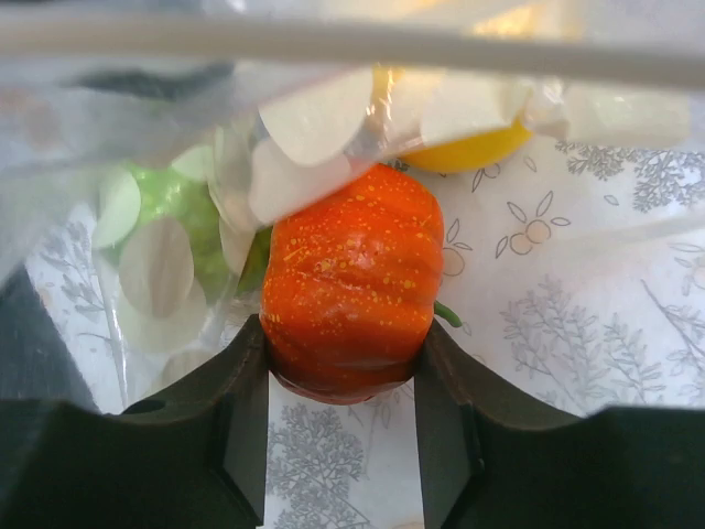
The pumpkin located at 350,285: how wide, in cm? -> roughly 4.6 cm
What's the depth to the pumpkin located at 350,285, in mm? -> roughly 108 mm
